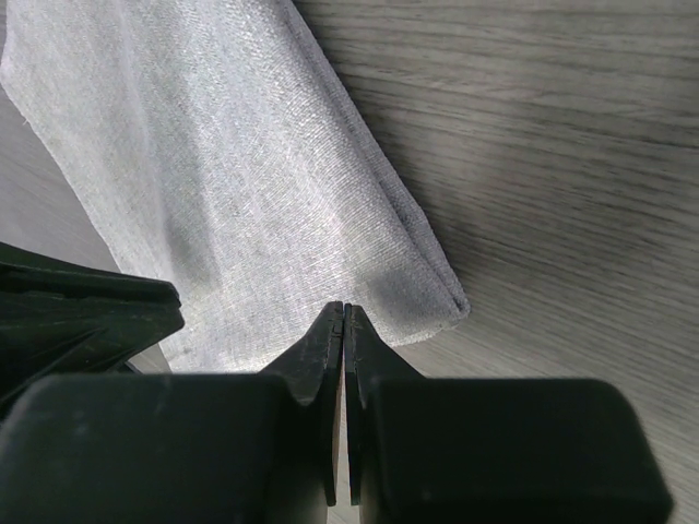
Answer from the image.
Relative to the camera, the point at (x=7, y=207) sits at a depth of 45 centimetres.
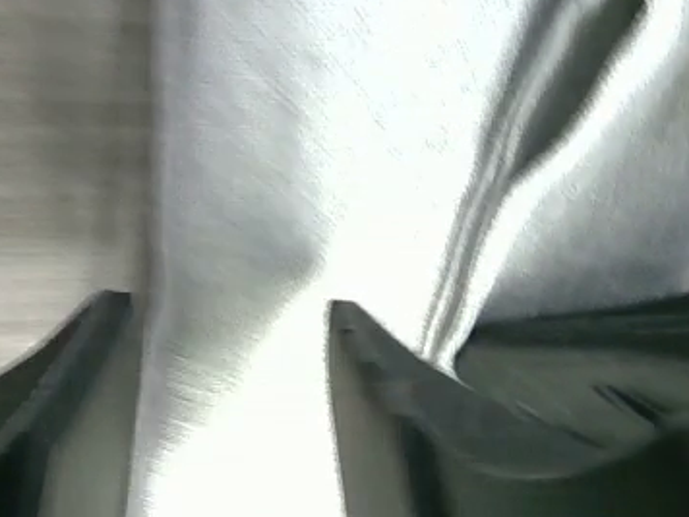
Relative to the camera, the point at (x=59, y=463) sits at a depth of 8 centimetres.
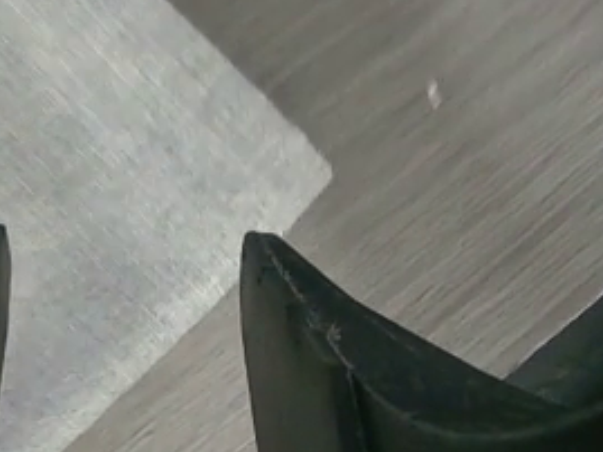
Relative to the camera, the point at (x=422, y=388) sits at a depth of 8 centimetres.
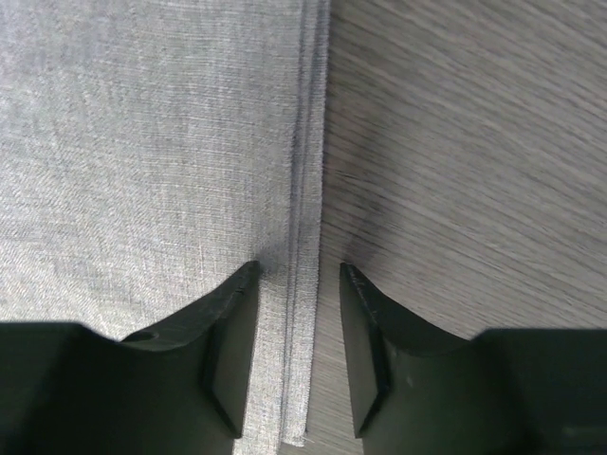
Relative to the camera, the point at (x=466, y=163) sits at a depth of 13 centimetres.
